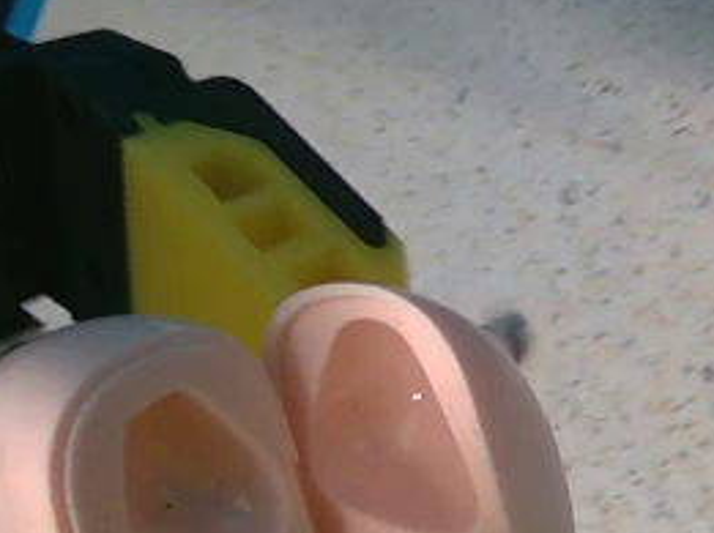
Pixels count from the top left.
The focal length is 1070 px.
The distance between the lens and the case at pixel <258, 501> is 9.5 centimetres.
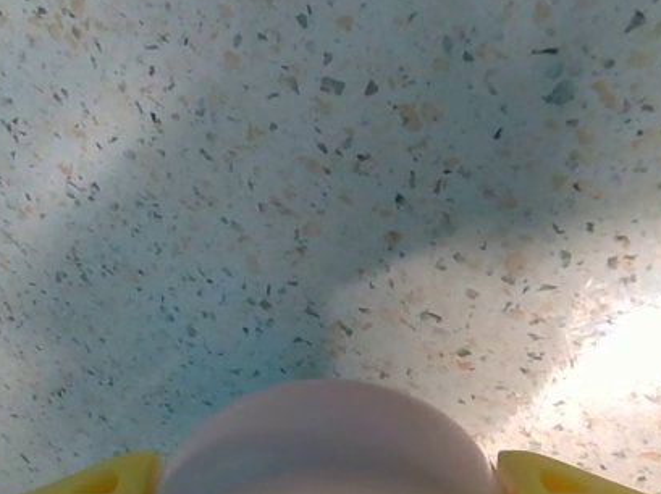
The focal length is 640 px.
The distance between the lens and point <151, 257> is 16.3 centimetres.
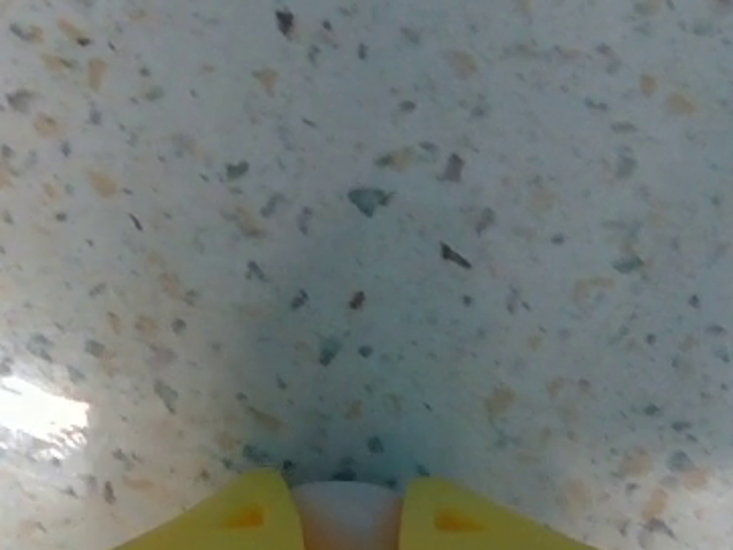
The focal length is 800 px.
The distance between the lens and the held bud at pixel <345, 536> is 9.1 centimetres.
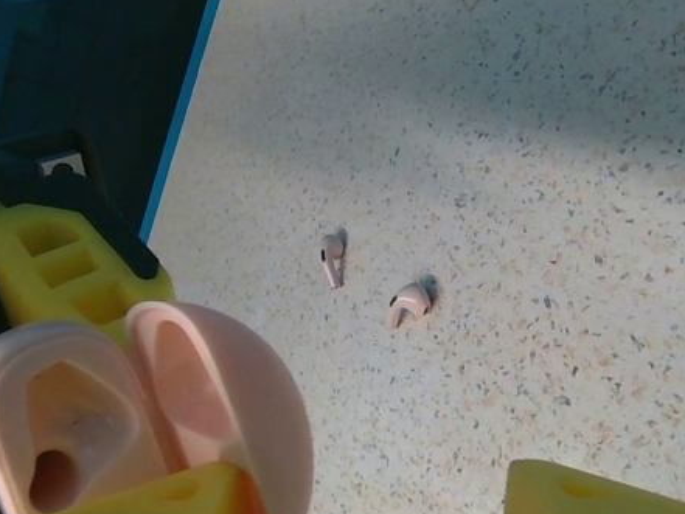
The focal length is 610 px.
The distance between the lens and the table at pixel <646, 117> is 21.7 centimetres.
